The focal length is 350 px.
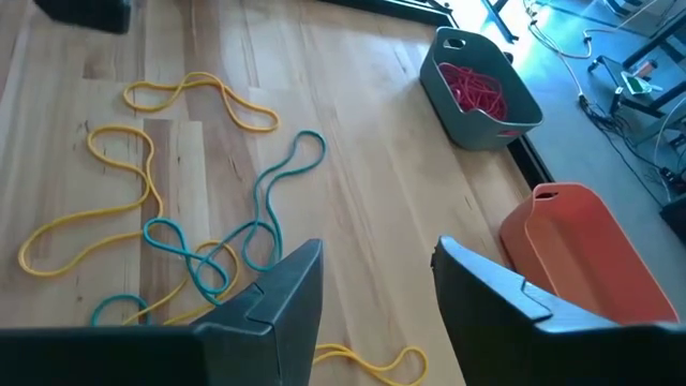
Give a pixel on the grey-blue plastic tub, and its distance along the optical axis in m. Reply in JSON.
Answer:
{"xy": [450, 91], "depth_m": 0.392}

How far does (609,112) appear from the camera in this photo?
8.798ft

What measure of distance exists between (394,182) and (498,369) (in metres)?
0.279

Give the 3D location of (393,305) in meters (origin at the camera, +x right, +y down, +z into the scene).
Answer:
(0.035, 0.089, 0.274)

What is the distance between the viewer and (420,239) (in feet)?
1.043

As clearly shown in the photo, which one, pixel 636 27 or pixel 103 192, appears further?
pixel 636 27

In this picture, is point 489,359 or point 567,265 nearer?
point 489,359

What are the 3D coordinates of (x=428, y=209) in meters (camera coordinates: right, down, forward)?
(0.077, 0.016, 0.340)

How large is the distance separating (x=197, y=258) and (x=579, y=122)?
113.72 inches

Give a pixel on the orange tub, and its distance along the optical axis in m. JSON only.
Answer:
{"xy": [584, 252], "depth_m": 0.362}

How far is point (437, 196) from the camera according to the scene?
1.161ft

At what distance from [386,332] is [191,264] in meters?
0.148

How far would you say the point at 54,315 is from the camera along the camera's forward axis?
194 millimetres

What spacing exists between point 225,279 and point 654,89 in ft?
12.311

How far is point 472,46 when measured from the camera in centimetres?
45.6

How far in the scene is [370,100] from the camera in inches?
15.52

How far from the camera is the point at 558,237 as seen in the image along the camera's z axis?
0.377 meters

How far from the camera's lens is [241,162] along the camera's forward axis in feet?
0.954

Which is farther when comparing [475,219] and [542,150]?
[542,150]
